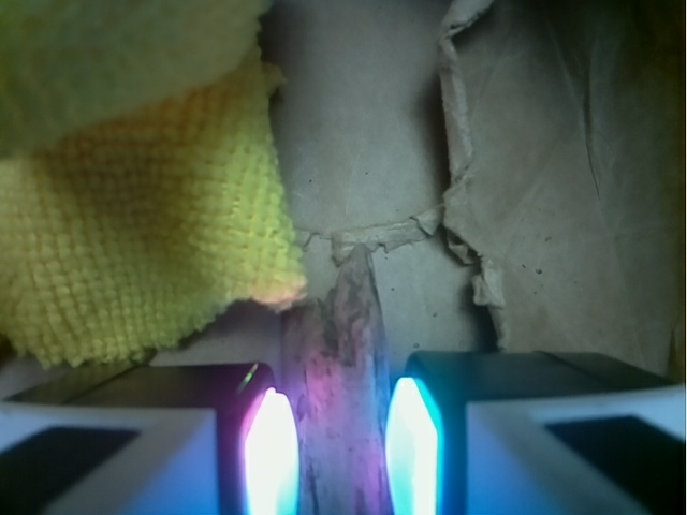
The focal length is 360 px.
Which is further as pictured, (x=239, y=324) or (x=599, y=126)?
(x=599, y=126)

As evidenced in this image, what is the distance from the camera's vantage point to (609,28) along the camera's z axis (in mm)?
85

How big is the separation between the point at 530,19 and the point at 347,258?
0.272 ft

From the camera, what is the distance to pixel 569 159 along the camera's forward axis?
0.090 m

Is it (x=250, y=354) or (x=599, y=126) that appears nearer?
(x=250, y=354)

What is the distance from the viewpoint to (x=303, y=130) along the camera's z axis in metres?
0.075

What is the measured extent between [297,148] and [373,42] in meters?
0.034

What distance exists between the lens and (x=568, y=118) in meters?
0.090

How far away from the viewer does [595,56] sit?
8.8 cm

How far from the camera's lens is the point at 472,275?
80 millimetres

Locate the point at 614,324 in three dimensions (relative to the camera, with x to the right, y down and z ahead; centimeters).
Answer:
(7.6, 1.6, 8.8)

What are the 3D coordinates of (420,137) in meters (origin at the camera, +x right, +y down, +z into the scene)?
(0.022, -0.029, 0.082)

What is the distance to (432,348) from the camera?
76mm

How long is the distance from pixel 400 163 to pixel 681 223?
0.082 metres

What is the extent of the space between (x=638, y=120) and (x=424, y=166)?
0.214 ft

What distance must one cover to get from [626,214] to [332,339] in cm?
8.9

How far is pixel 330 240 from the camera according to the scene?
7.4 cm

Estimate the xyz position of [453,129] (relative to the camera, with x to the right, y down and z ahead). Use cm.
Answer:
(2.5, -2.7, 7.0)

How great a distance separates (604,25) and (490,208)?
0.213 feet

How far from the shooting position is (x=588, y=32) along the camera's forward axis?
87 mm
